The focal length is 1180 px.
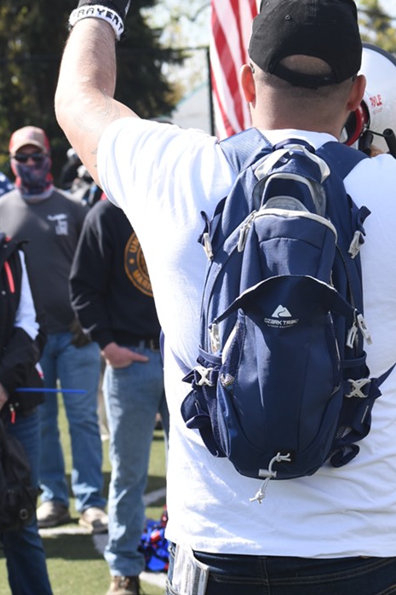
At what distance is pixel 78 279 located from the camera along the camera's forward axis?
20.2ft

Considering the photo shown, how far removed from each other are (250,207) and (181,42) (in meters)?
34.6

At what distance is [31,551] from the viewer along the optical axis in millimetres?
4886

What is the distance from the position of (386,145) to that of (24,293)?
2.32 metres

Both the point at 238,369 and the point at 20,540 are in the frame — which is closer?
the point at 238,369

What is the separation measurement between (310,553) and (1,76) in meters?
23.0

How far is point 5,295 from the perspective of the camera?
4955mm

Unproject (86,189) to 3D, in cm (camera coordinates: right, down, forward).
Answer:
(-95, -92, 1008)

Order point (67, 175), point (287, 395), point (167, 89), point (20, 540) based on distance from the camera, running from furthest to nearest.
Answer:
1. point (167, 89)
2. point (67, 175)
3. point (20, 540)
4. point (287, 395)

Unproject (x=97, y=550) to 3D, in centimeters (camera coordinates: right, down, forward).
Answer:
(-57, 143, 673)

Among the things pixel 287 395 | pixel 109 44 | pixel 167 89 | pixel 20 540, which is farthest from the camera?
pixel 167 89

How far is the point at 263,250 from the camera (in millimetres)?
2016

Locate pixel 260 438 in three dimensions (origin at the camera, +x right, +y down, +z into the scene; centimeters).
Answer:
(10, 23, 197)

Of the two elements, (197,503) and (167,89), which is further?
(167,89)

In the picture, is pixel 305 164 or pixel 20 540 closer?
pixel 305 164

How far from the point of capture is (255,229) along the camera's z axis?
203 centimetres

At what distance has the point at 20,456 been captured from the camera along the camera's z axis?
4829mm

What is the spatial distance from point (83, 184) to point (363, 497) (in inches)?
352

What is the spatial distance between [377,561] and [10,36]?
85.5 ft

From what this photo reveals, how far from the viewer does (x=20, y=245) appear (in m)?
5.13

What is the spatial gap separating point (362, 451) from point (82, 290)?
4106mm

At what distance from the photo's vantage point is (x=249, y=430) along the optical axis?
1982mm

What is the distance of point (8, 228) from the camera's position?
781cm
